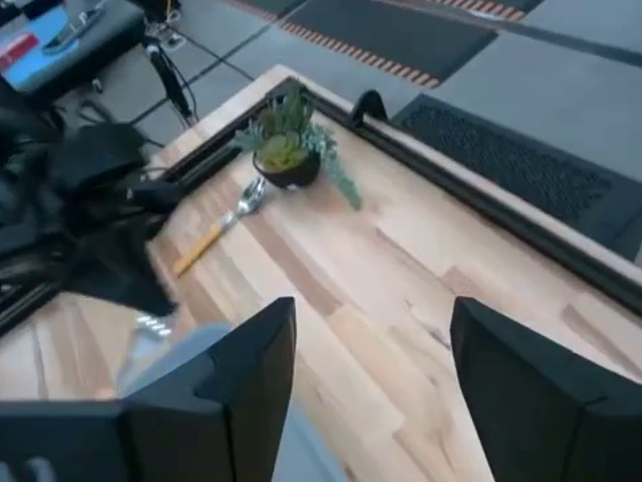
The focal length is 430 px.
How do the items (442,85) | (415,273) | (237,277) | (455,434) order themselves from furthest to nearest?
(442,85) → (237,277) → (415,273) → (455,434)

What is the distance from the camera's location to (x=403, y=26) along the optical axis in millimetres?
2491

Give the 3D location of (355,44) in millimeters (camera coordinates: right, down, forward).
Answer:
(203, -1157, 2551)

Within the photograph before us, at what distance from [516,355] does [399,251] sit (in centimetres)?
47.4

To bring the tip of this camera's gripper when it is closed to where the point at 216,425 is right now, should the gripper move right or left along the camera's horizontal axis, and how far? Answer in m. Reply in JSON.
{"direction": "left", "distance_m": 0.027}

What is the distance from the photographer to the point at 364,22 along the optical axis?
2.675 metres

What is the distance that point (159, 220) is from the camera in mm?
409

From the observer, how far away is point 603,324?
0.406 meters

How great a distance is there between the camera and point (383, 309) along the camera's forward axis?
50.0 centimetres

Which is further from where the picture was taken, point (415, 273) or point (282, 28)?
point (282, 28)

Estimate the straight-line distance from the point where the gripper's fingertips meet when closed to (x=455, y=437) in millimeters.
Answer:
349

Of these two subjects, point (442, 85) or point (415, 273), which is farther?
point (442, 85)

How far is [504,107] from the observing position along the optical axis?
5.987 ft

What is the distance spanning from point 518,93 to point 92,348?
1.874 metres

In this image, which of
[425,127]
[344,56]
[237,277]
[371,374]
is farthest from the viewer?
[344,56]

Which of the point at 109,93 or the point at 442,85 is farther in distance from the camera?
the point at 109,93

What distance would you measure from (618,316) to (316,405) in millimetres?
314

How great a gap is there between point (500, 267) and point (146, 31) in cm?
101.3

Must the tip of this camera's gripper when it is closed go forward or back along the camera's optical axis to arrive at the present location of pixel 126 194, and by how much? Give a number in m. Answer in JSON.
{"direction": "forward", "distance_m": 0.237}

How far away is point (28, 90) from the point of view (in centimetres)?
97.6

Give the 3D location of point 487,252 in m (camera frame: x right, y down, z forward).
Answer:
(0.193, 0.013, 0.495)

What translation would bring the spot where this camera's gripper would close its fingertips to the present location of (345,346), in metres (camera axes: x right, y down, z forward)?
(0.015, 0.100, 0.382)

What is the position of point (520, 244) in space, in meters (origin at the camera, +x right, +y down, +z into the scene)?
(0.228, 0.004, 0.486)

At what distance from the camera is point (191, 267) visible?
2.143 feet

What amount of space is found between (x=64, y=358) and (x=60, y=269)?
1.316ft

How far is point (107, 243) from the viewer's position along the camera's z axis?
0.313 m

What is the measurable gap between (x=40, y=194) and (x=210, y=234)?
0.370 m
